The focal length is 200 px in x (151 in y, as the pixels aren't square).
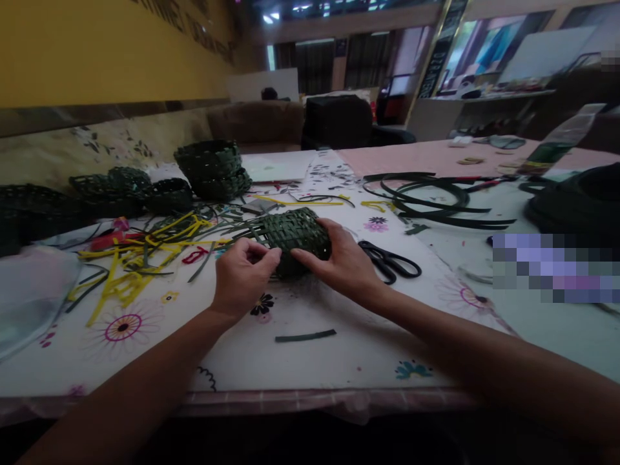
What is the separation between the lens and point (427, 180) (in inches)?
28.49

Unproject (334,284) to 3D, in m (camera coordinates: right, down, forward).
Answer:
(0.027, 0.083, 0.246)

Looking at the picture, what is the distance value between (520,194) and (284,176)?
2.264 feet

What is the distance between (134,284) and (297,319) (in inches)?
12.77

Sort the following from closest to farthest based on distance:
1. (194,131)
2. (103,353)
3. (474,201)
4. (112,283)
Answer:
(103,353) → (112,283) → (474,201) → (194,131)

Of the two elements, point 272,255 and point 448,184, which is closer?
point 272,255

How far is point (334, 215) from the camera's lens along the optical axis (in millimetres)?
544

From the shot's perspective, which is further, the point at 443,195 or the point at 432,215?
the point at 443,195

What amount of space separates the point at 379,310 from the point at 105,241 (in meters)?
0.649

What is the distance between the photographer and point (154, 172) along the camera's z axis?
96.9 centimetres

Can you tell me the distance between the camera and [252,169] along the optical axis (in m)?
0.816

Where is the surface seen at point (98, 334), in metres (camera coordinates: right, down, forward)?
(-0.328, 0.211, 0.258)

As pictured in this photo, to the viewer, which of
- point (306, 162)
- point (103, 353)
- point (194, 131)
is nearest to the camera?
point (103, 353)

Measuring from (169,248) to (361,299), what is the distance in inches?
17.19

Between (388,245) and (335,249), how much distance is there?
7.97 inches

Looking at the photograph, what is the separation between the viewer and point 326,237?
0.290m

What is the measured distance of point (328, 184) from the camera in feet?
2.399

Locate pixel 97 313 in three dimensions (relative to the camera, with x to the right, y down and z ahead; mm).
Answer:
(-365, 184, 287)

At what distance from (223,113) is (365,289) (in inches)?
74.81

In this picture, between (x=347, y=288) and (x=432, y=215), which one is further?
(x=432, y=215)

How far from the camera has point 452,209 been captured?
0.570 meters

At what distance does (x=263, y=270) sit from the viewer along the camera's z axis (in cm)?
23.3

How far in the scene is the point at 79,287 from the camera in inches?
12.81
